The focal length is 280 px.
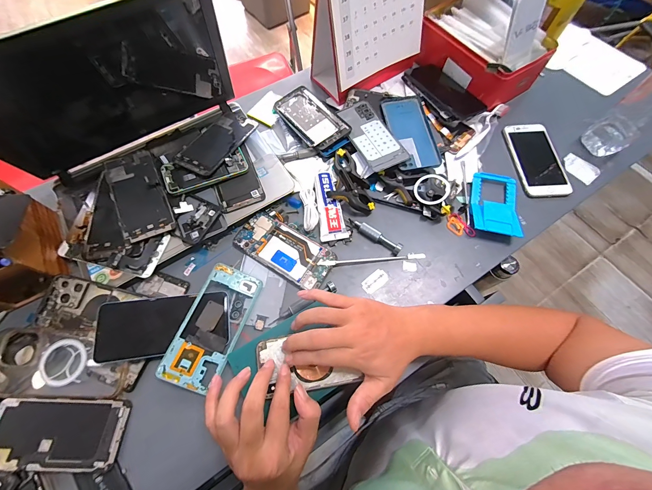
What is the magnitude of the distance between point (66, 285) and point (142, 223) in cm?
12.9

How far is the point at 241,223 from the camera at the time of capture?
45.9cm

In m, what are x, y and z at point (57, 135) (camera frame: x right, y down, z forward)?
(-0.447, -0.183, 0.466)

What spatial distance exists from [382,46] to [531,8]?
0.821ft

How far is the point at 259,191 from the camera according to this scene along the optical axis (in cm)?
46.2

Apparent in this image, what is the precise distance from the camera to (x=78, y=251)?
41.0 centimetres

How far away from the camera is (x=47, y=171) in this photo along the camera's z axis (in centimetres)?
45.9

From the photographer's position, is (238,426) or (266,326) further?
(266,326)

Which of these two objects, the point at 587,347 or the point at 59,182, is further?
the point at 59,182

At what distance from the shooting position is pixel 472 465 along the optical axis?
237 millimetres

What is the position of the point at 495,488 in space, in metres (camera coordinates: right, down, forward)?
(0.125, 0.180, 0.207)

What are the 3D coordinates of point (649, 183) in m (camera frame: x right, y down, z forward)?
(1.539, -0.293, 1.336)

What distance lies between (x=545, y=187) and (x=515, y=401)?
14.43 inches

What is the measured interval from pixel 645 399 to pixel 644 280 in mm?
1400

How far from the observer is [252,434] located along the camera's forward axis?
0.281 metres

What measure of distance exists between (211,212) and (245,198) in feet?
0.187

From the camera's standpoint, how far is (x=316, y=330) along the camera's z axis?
12.56 inches

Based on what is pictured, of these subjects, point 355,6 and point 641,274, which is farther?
point 641,274

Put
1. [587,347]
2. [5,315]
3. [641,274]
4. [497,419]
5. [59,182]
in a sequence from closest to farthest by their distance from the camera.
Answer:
[497,419] → [587,347] → [5,315] → [59,182] → [641,274]

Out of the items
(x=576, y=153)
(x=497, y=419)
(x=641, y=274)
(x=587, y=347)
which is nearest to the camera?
(x=497, y=419)

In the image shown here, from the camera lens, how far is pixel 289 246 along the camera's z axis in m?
0.436

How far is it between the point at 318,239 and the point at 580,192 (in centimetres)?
45.5

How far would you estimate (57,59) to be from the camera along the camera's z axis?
0.435m
